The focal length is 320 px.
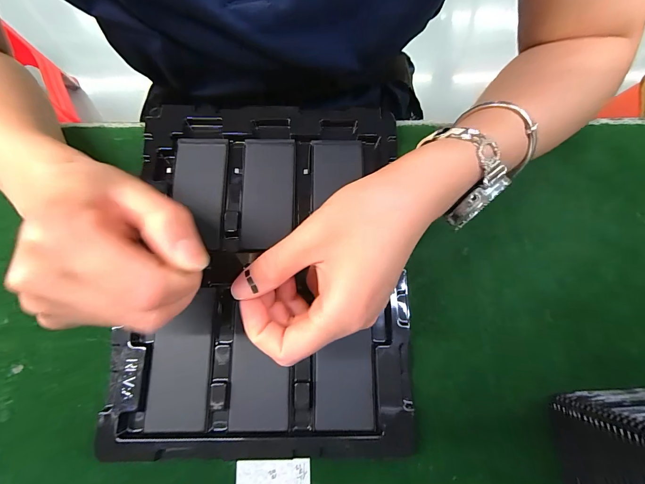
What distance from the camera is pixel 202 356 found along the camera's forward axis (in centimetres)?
23.3

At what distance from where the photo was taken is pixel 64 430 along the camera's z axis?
22.8 cm

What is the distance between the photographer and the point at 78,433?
0.226m

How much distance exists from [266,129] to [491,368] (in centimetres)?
26.5

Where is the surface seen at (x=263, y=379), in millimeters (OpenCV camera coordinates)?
(-43, 101, 232)

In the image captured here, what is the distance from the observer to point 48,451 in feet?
0.733

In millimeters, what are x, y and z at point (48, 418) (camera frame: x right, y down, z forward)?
(-197, 127, 229)

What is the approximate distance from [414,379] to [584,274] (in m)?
0.166

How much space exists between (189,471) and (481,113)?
1.043 feet

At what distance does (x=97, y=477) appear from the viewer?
0.216 m

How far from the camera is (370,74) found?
11.34 inches

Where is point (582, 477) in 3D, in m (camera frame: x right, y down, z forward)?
(0.166, 0.150, 0.203)

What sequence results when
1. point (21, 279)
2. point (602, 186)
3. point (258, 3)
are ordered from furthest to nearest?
point (602, 186) → point (258, 3) → point (21, 279)

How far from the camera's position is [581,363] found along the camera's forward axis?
0.238 metres

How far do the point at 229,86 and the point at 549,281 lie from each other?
1.039ft

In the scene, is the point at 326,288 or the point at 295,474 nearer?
the point at 326,288

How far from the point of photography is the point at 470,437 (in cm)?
22.7

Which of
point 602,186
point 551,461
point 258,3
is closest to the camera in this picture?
point 258,3

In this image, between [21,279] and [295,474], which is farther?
[295,474]

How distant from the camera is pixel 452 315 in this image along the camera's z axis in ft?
0.810

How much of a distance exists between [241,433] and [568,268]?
285 millimetres

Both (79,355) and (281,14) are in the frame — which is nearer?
(281,14)

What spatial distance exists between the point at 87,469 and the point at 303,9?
0.341 m
